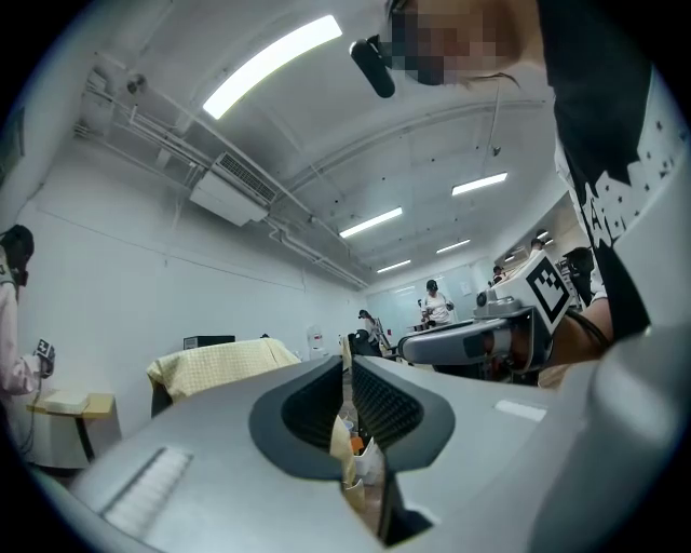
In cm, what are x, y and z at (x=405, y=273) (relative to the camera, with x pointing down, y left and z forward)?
(-17.6, -234.2, 621.3)

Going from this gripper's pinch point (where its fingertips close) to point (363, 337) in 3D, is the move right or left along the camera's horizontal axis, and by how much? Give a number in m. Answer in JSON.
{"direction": "right", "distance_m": 0.243}

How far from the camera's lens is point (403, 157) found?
248.6cm

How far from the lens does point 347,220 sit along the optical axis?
12.786 feet

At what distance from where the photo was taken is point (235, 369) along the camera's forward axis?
21.3cm

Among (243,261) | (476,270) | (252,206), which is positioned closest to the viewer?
(252,206)

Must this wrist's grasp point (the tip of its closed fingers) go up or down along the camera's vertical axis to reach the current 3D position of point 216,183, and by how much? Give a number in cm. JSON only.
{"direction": "up", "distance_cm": 118.0}

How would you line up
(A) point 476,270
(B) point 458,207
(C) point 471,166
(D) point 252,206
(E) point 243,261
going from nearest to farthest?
1. (D) point 252,206
2. (E) point 243,261
3. (C) point 471,166
4. (B) point 458,207
5. (A) point 476,270

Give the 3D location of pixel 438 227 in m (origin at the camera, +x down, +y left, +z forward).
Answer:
(-1.751, -3.185, 5.029)

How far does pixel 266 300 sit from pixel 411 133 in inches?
141.39

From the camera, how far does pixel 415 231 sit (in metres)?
5.020

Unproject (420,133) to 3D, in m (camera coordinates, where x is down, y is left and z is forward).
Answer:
(-2.419, -1.240, 2.045)

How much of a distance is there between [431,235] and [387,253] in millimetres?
1764

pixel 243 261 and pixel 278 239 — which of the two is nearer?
pixel 243 261

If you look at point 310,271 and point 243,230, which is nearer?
point 243,230

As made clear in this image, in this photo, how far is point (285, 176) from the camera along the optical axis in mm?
2290

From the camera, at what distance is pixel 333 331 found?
4241mm

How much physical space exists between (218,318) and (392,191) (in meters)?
3.893

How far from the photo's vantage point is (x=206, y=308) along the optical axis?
1.620 metres

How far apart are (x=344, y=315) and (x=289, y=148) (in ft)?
15.089

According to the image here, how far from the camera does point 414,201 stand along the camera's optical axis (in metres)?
3.676

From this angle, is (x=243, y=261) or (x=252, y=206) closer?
(x=252, y=206)

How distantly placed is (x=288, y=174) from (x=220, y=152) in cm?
106.4

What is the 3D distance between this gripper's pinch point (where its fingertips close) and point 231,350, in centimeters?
25.5

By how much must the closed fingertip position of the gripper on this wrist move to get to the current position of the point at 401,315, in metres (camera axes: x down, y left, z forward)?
(1.373, -2.070, 5.791)

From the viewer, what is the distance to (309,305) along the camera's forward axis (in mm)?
3634

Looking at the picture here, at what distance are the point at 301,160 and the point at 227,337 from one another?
8.336ft
